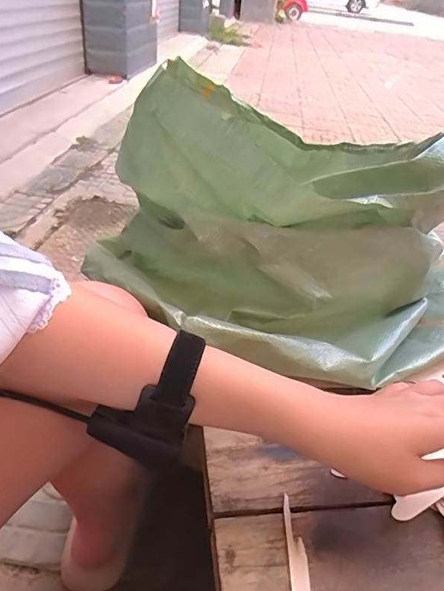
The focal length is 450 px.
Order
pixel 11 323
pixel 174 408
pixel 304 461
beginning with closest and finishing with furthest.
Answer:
1. pixel 11 323
2. pixel 174 408
3. pixel 304 461

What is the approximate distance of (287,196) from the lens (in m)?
0.389

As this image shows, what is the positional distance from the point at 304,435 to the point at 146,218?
0.311 meters

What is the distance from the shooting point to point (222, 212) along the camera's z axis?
1.488 ft

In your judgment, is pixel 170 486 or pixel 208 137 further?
pixel 170 486

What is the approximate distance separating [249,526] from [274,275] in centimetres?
22.2

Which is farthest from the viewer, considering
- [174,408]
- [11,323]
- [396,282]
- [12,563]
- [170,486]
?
[170,486]

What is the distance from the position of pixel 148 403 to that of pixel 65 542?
53.3cm

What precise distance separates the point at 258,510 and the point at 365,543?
0.267 ft

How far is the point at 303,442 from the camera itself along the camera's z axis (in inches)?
11.57

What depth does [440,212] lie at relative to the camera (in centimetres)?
49.9

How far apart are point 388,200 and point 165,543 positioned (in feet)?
2.032

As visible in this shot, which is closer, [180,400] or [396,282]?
[180,400]

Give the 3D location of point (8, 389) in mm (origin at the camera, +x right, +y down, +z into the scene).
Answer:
(-150, 66, 319)

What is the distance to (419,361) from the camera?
0.462 metres

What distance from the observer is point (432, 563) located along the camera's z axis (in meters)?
0.320

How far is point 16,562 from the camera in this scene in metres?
0.658

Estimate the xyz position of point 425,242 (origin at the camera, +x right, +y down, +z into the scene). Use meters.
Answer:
(0.215, -0.056, 0.478)

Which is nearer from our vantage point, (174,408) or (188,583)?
(174,408)

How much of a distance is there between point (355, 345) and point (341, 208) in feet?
0.450

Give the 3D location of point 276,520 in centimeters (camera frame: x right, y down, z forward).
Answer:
(4.1, 16.9, 33.3)

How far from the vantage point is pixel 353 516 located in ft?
1.129

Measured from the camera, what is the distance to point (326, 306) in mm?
454
